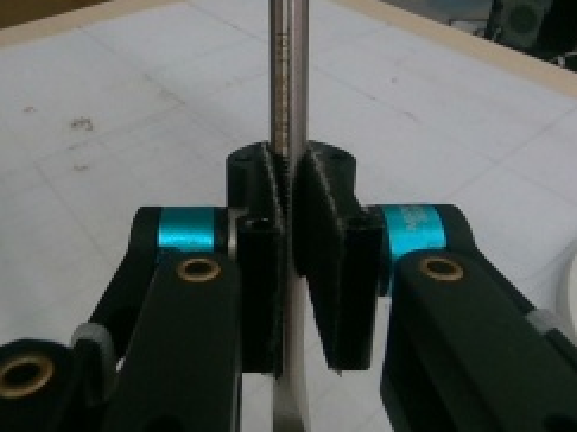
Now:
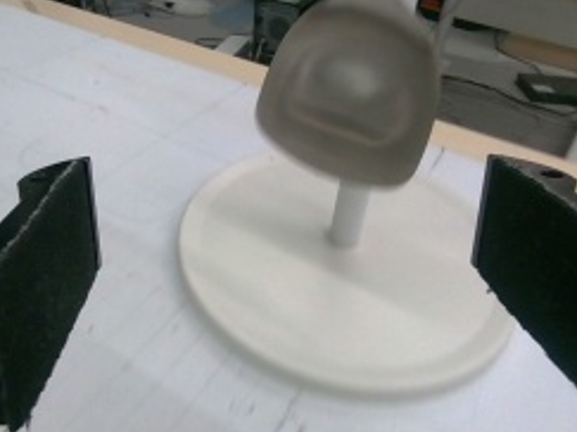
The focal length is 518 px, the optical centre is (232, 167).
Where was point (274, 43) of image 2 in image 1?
[513, 35]
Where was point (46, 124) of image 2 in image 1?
[350, 127]
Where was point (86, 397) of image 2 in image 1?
out of view
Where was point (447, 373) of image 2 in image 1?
out of view
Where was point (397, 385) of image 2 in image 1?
out of view
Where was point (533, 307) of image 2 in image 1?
on the gripper
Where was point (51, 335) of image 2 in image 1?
on the gripper
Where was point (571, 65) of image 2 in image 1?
out of view
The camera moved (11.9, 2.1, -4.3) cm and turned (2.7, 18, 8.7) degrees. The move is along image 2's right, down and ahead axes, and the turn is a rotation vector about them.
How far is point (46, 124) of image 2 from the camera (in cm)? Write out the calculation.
Match in image 1: (350, 127)
Lens distortion: small
Without the rotation = (350, 127) rotated by (-2.7, -18, -8.7) degrees = (180, 147)
Parallax in x = 180 - 46 = 134 px
Pixels from centre = 180 - 232 = -52 px
Depth = (focal length * move right - pixels from centre * move ahead) / parallax = (518 * 11.9 - (-52) * (-4.3)) / 134 = (6164.2 - 223.6) / 134 = 5940.6 / 134 = 44.3 cm
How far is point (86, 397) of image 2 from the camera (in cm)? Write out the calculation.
Match in image 1: out of view, so can't triangulate
Depth by eye ~ 24.1 cm
